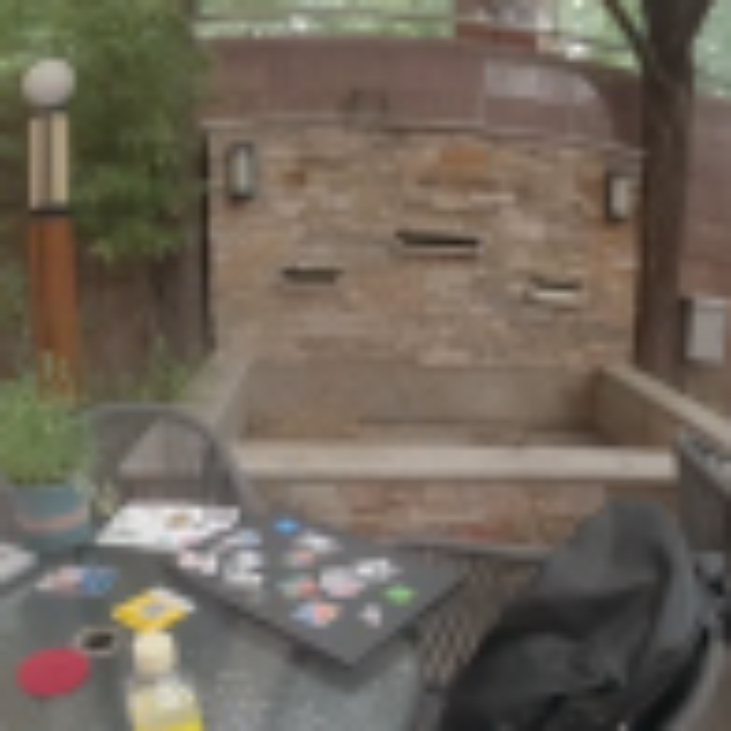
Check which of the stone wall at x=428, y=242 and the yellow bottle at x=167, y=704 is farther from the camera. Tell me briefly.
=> Farther: the stone wall
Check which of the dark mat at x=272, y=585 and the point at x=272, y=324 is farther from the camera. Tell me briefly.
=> Farther: the point at x=272, y=324
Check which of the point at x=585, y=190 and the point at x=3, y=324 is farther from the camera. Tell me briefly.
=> Farther: the point at x=585, y=190
